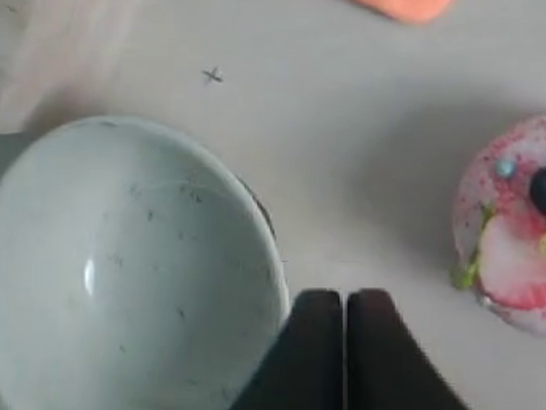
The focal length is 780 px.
Comparing pixel (300, 310) with pixel (181, 0), the nearer to the camera is pixel (300, 310).
Comparing pixel (378, 388) with pixel (113, 248), the nearer to the camera is pixel (378, 388).
Comparing pixel (527, 274) with pixel (59, 193), the nearer to the camera is pixel (527, 274).
The distance from the camera to pixel (211, 393) comes out to 32 cm.
The segment joining pixel (300, 310) and pixel (527, 274) has a length of 14 cm.
